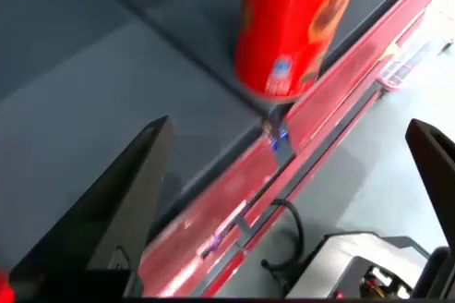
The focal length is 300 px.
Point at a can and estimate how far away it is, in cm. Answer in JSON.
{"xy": [294, 2], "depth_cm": 14.9}
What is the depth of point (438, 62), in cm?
149.3
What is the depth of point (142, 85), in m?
0.218
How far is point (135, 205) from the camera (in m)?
0.089
